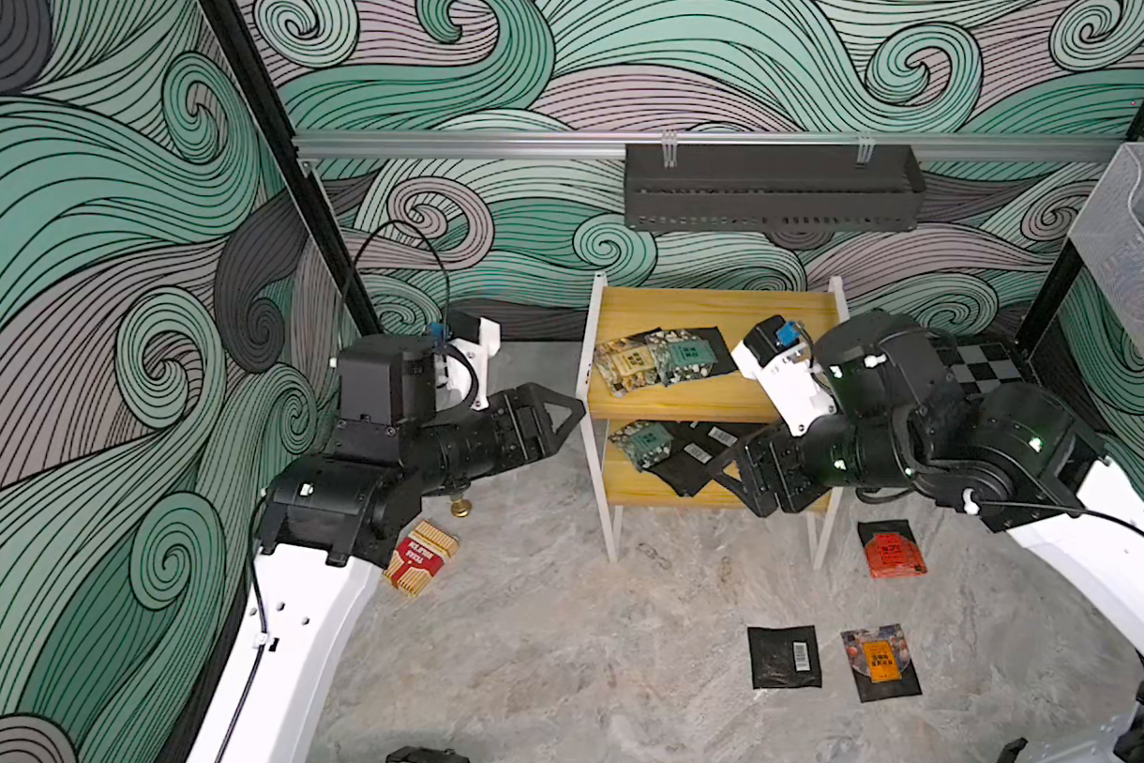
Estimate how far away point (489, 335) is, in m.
0.624
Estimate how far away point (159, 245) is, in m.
0.753
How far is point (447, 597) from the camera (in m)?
0.929
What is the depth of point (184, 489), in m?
0.787
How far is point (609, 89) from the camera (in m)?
0.942
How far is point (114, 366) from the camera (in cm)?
69.0
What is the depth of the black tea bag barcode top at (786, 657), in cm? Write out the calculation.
Physical size ≈ 9.0 cm
Endpoints: (751, 659), (820, 655)
Size in pixels = √((820 − 751)² + (659 − 655)²) = 69 px
Focal length ≈ 680 px
Depth = focal length × physical size / size in pixels = 680 × 9.0 / 69 = 88.7 cm
